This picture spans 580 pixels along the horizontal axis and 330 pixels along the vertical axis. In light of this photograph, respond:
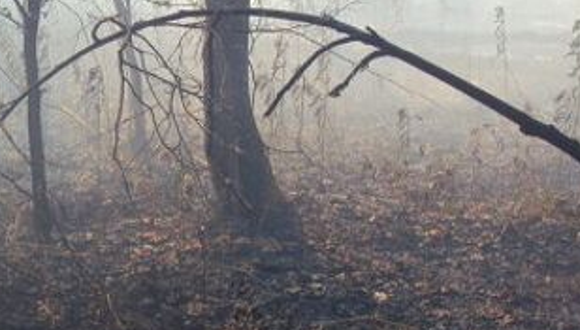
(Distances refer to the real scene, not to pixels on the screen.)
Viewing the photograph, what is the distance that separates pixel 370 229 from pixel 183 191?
1421 mm

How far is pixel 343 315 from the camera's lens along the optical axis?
18.7 ft

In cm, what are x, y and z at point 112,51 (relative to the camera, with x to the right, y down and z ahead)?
(-257, -164, 1459)

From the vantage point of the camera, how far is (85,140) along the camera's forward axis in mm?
10628

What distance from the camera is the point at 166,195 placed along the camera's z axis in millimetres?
8031

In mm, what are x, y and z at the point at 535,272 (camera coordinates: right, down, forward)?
(1554, 683, 6681)

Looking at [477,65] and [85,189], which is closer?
[85,189]

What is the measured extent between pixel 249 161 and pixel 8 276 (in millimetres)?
2300

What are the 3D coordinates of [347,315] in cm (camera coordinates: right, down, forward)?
(31, 83, 570)

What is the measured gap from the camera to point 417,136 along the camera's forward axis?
12.6 meters

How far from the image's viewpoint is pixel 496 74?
17.5 metres

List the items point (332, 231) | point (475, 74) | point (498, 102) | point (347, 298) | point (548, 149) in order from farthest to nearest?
point (475, 74), point (548, 149), point (332, 231), point (347, 298), point (498, 102)

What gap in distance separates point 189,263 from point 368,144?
4.92 meters

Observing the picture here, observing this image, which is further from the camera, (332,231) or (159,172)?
(159,172)

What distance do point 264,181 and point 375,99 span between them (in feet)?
26.0

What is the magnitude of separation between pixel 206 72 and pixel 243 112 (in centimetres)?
110

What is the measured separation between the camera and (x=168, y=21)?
4.44 meters

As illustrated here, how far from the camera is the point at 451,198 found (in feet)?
27.2

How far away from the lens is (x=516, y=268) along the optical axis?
22.1 feet

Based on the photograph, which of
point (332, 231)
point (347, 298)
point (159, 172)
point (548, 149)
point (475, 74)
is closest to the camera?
point (347, 298)

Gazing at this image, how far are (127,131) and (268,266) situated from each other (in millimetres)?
4633

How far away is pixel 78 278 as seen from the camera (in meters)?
6.05
